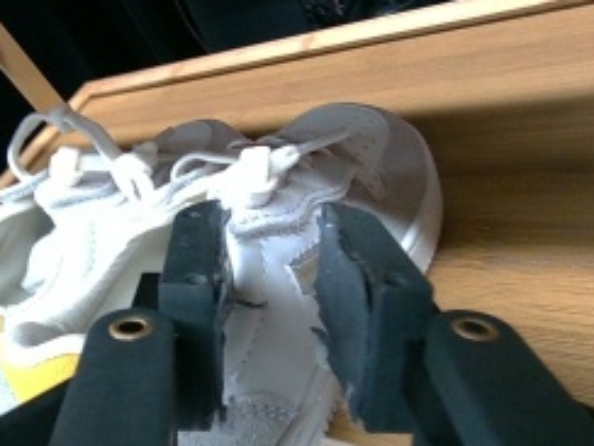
Estimate the distance from the camera to the spot at (300, 420). Give it in millimetres. Tell me briefly.
97 mm from the camera.
What's the depth of the spot at (66, 235) in this frame? Give it in millimetres. Tell me briefly.
I'd estimate 120 mm.
Which lies at a shorter distance from the camera: the spot at (458, 106) or the spot at (298, 383)? Tell me briefly.
The spot at (298, 383), I think.
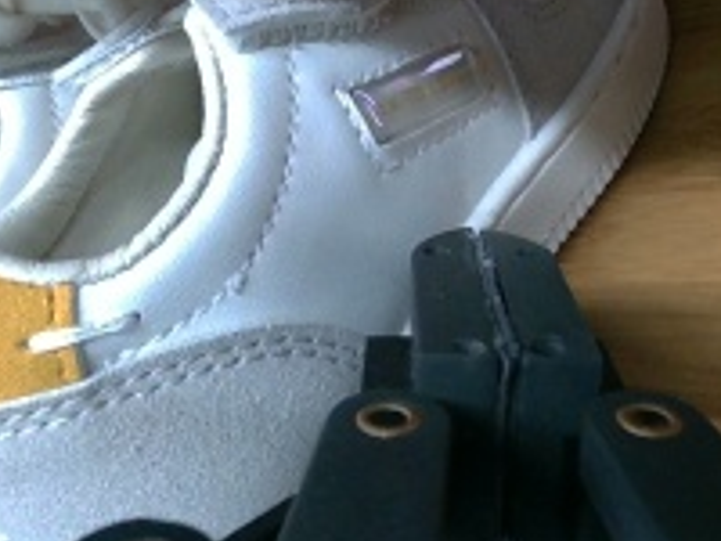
Estimate the distance from the camera to the spot at (582, 369). Give it in millimetres. Tell me briefly.
73 mm from the camera.
What's the depth of the spot at (160, 106) in this frame? Give it in millimetres. Tell me briefly.
I'd estimate 111 mm.
Which lies at a shorter distance from the camera: the spot at (621, 427) or the spot at (185, 470)? Tell me briefly.
The spot at (621, 427), I think.
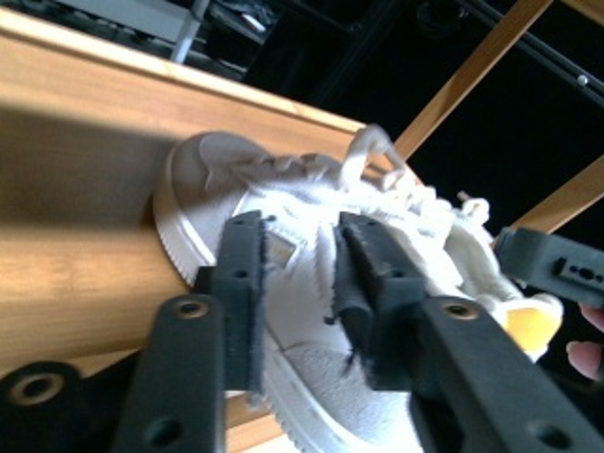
Estimate the distance from the camera to the spot at (8, 285). Give it in millimetres. Tell me briefly.
121 mm from the camera.
What's the depth of the spot at (159, 40) in this frame? Give it in millimetres. Tell me briefly.
I'd estimate 1759 mm.
Which lies at a shorter distance from the camera: the spot at (117, 385) or the spot at (501, 127)? Tell me briefly.
The spot at (117, 385), I think.
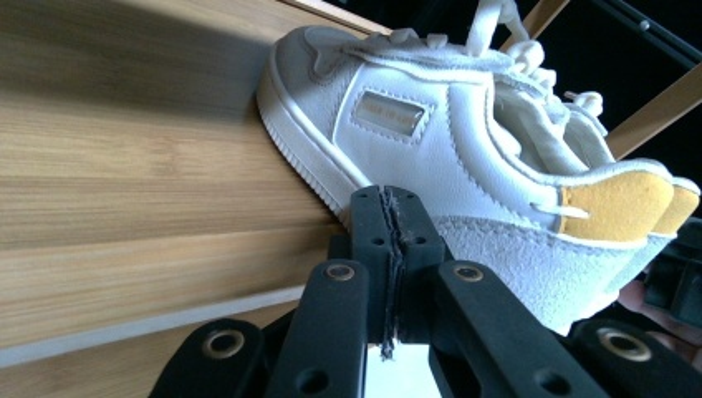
Estimate the distance from the camera to the spot at (158, 155). Give it in millimetres. Tell me briefly.
113 mm from the camera.
What's the depth of the spot at (118, 213) in this frame? Give it in millimetres. Tell me briefly.
I'd estimate 94 mm.
Which lies at a shorter distance from the camera: the spot at (24, 342) or the spot at (533, 287)? Tell me briefly.
The spot at (24, 342), I think.
